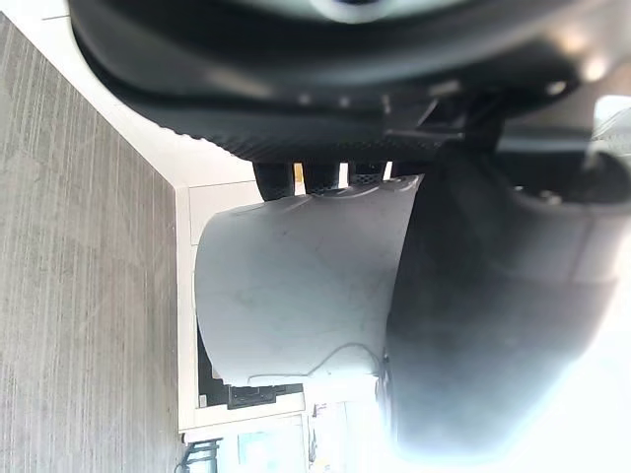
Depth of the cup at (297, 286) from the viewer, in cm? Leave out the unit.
7.9
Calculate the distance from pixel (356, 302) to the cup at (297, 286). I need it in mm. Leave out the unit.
16
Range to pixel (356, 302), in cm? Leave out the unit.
7.6
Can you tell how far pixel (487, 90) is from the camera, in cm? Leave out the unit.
4.6
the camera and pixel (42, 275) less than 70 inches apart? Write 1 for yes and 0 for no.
1
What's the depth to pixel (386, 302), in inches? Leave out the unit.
2.9
